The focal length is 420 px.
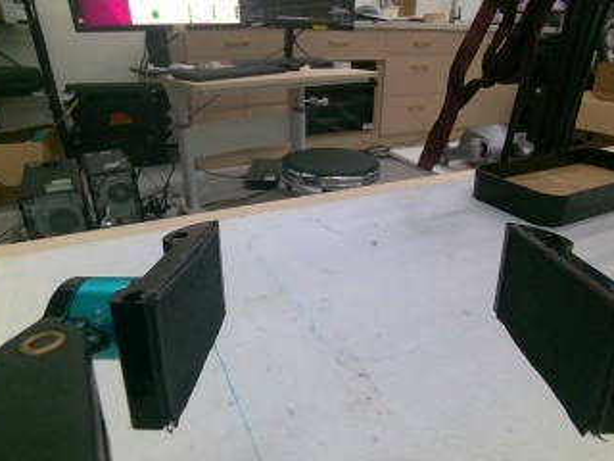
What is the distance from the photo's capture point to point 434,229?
35.6 cm

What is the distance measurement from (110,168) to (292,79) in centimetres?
73.5

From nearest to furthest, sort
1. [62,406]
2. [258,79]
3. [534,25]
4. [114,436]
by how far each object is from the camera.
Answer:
[62,406], [114,436], [534,25], [258,79]

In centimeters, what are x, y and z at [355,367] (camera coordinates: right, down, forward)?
(2.5, 7.0, 21.3)

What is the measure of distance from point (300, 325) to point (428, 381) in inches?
3.08

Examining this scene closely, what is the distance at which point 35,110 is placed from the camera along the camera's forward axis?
2.571 meters

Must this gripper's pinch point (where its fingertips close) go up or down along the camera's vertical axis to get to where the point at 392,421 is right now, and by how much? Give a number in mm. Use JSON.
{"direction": "down", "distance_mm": 77}

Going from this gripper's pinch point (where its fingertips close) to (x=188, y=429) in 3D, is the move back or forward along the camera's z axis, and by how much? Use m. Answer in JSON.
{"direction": "forward", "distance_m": 0.069}

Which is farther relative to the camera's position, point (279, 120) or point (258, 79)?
point (279, 120)

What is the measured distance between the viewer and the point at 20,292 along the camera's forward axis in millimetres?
279

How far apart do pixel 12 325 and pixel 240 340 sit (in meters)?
0.137

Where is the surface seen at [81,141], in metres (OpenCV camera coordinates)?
(-1.315, -0.521, 2.467)

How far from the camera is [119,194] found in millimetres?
1540

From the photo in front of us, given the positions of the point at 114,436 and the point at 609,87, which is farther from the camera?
the point at 609,87

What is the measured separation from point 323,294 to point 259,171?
7.052ft

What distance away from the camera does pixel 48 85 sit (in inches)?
92.72

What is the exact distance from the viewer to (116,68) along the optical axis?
2665 millimetres

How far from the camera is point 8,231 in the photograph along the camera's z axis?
1.827 meters

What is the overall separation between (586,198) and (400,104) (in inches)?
105.24

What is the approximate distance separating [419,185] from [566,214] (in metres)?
0.152

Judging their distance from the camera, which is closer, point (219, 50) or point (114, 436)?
point (114, 436)

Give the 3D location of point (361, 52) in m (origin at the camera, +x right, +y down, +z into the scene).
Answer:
(0.348, -1.124, 2.623)

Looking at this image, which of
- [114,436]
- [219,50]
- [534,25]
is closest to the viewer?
[114,436]

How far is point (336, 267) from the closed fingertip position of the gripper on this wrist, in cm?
19.0

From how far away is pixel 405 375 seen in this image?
207mm

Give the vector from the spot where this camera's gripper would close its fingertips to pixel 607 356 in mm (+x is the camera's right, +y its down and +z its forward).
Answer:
(36, 13, -47)

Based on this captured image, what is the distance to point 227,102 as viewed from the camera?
2422 mm
